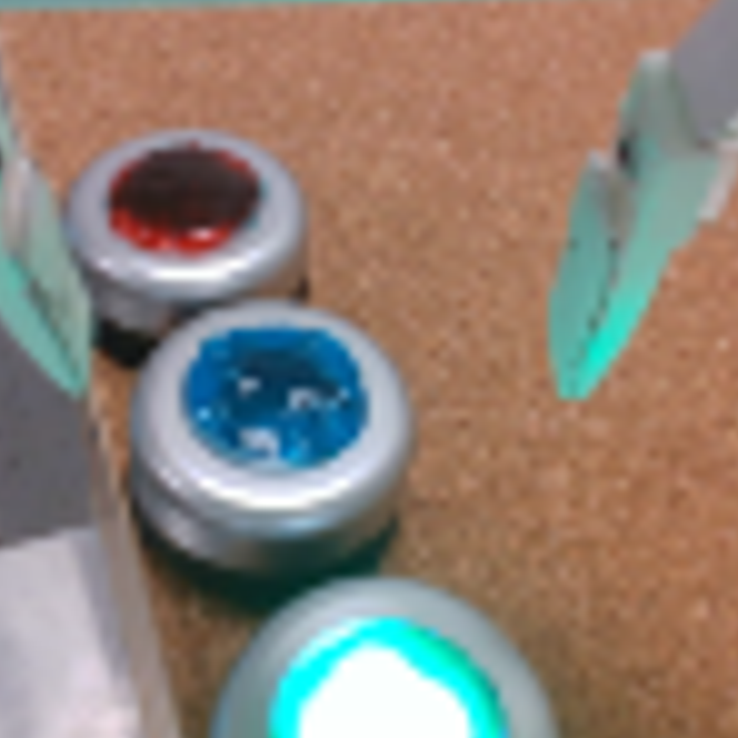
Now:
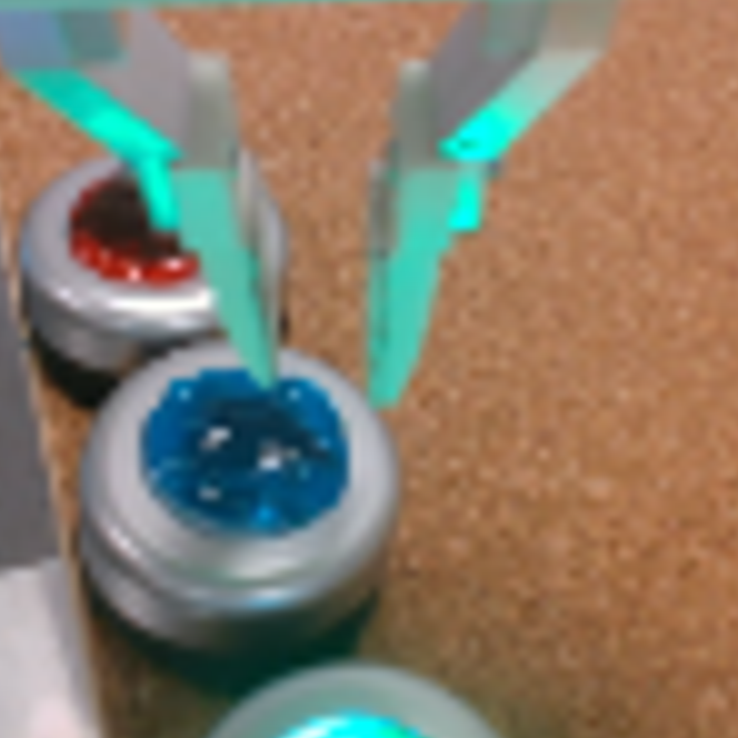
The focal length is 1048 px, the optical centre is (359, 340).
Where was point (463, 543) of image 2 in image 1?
[473, 478]
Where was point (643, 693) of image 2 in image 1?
[635, 605]
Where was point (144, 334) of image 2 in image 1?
[179, 298]
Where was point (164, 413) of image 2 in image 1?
[201, 367]
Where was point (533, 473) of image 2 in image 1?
[535, 416]
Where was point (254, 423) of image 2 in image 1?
[282, 374]
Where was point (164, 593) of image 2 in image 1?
[208, 521]
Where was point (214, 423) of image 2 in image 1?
[245, 374]
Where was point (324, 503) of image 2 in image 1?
[346, 441]
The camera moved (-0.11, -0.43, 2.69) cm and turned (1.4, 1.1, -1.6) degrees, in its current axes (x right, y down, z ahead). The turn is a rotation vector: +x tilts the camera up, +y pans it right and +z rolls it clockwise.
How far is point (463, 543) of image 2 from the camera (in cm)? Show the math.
Same point in image 1: (473, 478)
Lens distortion: small
Corrected for the turn = (473, 478) rotated by (-1.4, -1.1, 1.6) degrees = (449, 507)
Shift in y = 507 − 543 = -36 px
Pixels from centre = 507 − 340 = 167 px
Depth = (focal length × move down − pixels from centre × move ahead) ÷ shift = (1048 × (-0.43) − 167 × 2.69) ÷ (-36) = (-450.64 − 449.23) ÷ (-36) = -899.87 ÷ (-36) = 25.0 cm
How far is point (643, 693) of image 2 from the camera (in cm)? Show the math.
Same point in image 1: (635, 605)
Lens distortion: small
Corrected for the turn = (635, 605) rotated by (-1.4, -1.1, 1.6) degrees = (607, 638)
Shift in y = 638 − 693 = -55 px
Pixels from centre = 638 − 340 = 298 px
Depth = (focal length × move down − pixels from centre × move ahead) ÷ shift = (1048 × (-0.43) − 298 × 2.69) ÷ (-55) = (-450.64 − 801.62) ÷ (-55) = -1252.26 ÷ (-55) = 22.8 cm
